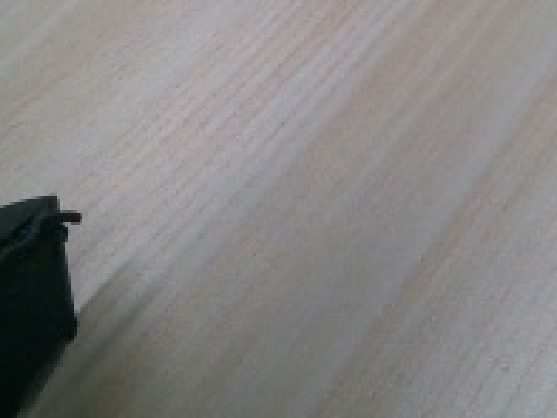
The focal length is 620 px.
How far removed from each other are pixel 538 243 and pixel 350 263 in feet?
0.106

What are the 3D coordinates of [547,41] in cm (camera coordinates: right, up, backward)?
(5.4, 3.4, -12.0)

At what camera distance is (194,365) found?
98mm

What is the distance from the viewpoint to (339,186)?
0.110 m

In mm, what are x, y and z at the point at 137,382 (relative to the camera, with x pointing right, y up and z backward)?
(-22, -27, -98)

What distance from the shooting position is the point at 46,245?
80 millimetres

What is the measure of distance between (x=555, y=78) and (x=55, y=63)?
0.323 ft

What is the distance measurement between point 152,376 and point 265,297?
0.071ft

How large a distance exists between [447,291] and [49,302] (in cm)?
6.0

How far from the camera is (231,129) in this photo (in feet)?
0.379

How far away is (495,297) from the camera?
10.0 centimetres

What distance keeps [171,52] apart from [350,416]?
7.6cm

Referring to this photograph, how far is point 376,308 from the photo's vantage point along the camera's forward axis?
10.0 centimetres

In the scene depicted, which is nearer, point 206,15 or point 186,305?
point 186,305

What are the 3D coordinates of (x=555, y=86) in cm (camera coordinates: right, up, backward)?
(5.4, 2.4, -11.6)

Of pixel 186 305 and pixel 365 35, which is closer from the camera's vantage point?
pixel 186 305

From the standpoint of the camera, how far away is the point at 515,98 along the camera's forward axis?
11.5 cm

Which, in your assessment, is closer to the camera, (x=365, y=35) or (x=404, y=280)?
(x=404, y=280)

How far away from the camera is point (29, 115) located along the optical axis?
0.391ft

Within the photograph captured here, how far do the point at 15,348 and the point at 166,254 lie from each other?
0.035 meters

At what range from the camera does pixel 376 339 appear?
0.323 ft
